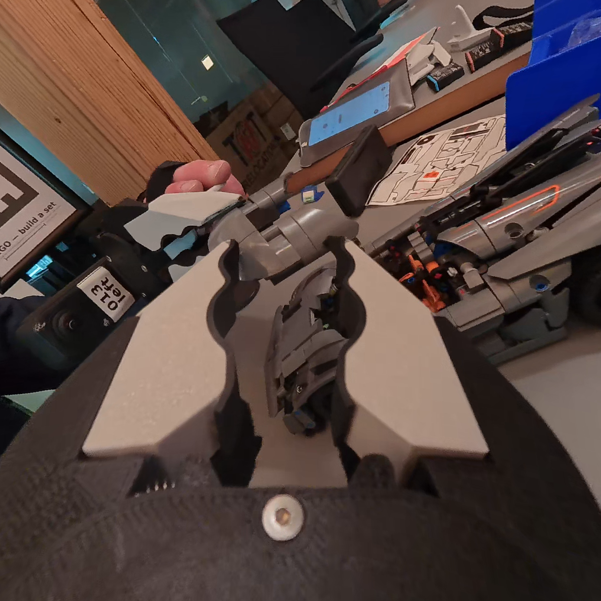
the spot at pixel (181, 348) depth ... 8 cm
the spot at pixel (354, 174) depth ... 43 cm
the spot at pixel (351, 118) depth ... 54 cm
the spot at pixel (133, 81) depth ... 58 cm
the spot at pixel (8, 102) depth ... 55 cm
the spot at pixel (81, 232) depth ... 262 cm
